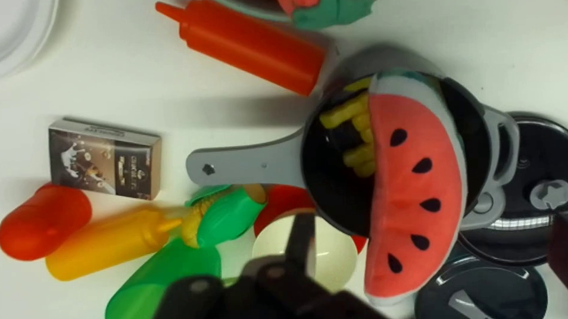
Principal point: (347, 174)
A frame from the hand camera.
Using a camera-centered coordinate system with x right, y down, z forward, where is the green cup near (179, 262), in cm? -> (-12.7, 6.8, 33.2)
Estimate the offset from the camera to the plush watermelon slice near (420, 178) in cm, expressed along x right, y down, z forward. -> (3.6, 0.3, 21.3)
